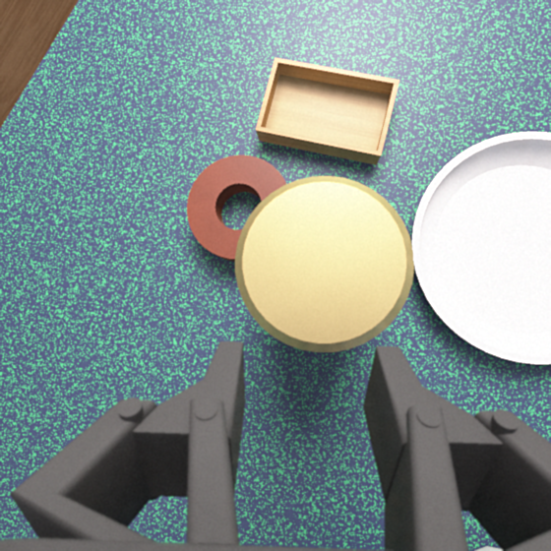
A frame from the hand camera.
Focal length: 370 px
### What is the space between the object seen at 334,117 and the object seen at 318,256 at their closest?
5.3 cm

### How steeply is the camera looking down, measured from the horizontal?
82°

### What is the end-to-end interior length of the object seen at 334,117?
8.1 cm

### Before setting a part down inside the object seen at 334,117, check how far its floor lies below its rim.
1.4 cm

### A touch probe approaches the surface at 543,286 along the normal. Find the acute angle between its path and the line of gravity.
0°

